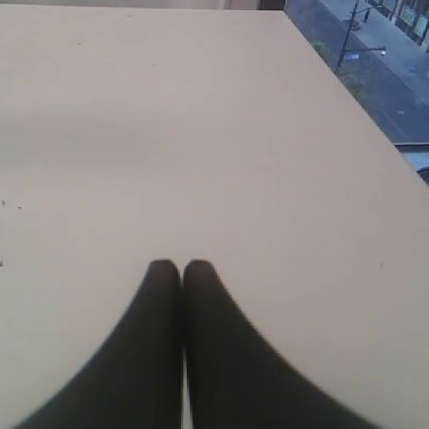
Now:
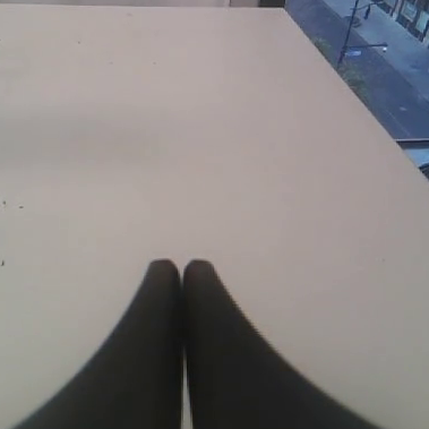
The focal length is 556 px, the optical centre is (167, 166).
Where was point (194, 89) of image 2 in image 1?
[193, 91]
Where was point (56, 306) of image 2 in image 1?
[54, 307]
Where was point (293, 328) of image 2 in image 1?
[292, 331]
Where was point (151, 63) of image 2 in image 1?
[150, 65]
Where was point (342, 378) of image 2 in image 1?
[340, 381]
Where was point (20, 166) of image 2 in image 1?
[20, 167]
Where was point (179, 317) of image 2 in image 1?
on the gripper
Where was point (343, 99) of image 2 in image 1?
[342, 102]
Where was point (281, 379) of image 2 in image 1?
on the gripper
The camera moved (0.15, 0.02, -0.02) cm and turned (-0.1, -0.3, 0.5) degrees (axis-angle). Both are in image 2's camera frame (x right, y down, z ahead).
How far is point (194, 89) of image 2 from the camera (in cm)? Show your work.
Same point in image 1: (193, 91)
Lens distortion: small
Corrected for the turn = (193, 91) rotated by (0.1, 0.3, -0.5) degrees = (195, 90)
Shift in x = 195 − 194 = 1 px, too small to triangulate
Depth ≈ 55.6 cm
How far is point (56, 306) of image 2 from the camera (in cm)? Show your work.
Same point in image 1: (54, 307)
Lens distortion: small
Corrected for the turn = (54, 307) rotated by (0.1, 0.3, -0.5) degrees = (58, 307)
Shift in x = 58 − 56 = 2 px, too small to triangulate
Depth ≈ 31.8 cm
